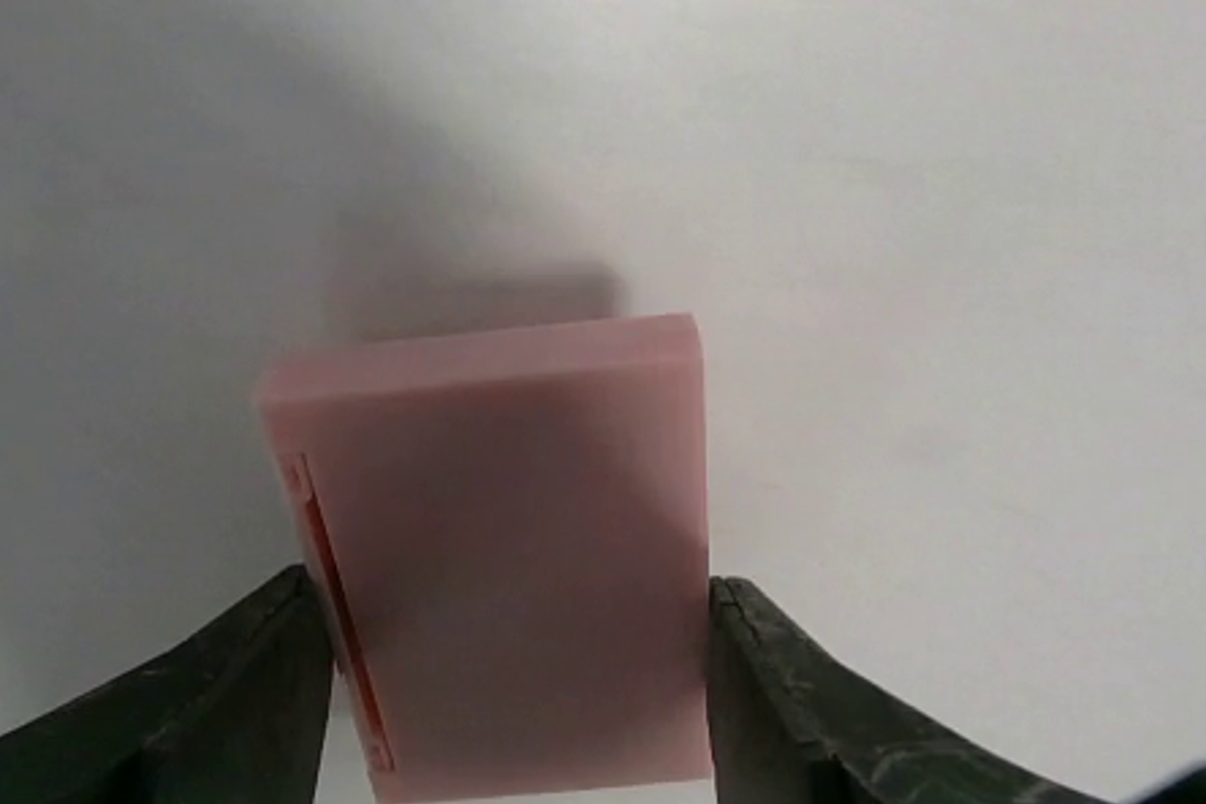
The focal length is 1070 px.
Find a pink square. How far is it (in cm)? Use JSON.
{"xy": [498, 487], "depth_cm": 12.9}
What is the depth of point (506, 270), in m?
0.139
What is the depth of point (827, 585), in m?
0.188
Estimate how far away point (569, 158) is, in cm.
13.3
